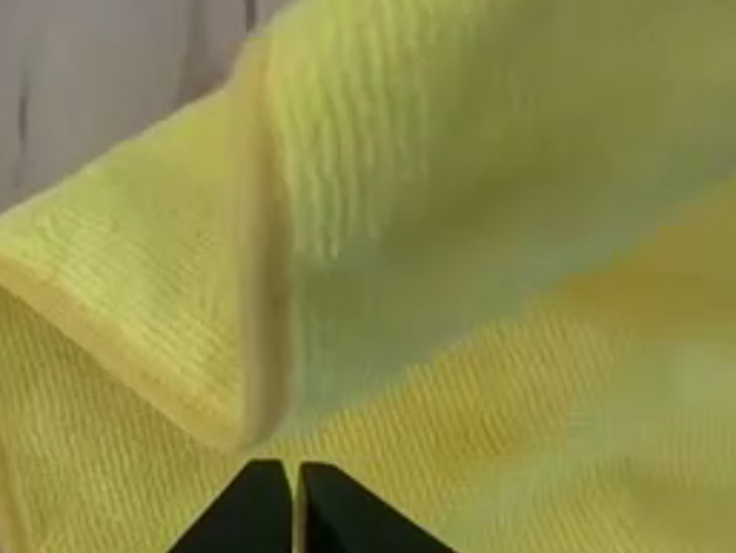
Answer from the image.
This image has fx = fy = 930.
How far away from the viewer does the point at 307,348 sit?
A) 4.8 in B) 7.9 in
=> A)
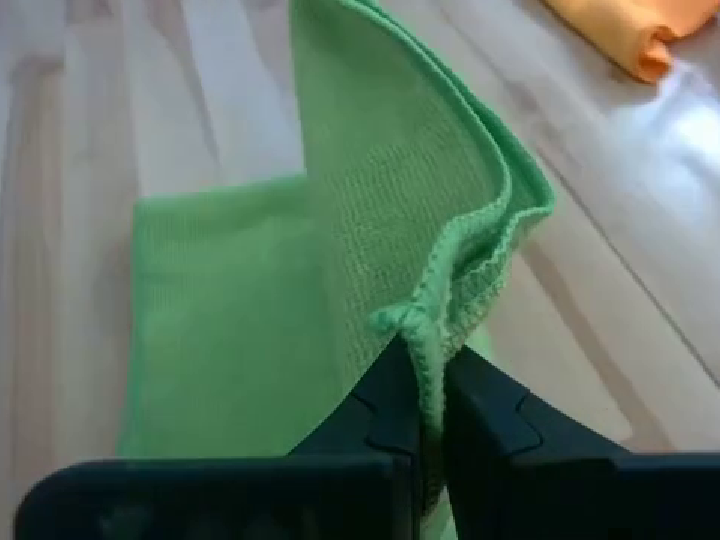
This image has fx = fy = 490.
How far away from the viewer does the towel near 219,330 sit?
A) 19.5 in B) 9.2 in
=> B)
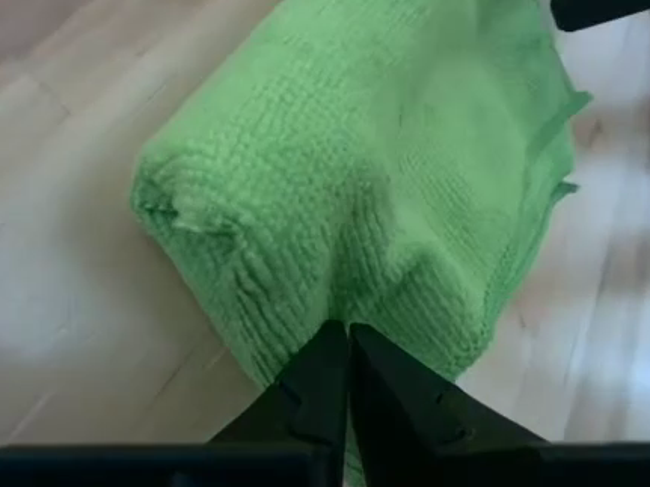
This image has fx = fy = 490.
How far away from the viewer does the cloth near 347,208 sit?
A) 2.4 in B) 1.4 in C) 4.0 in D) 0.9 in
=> C)
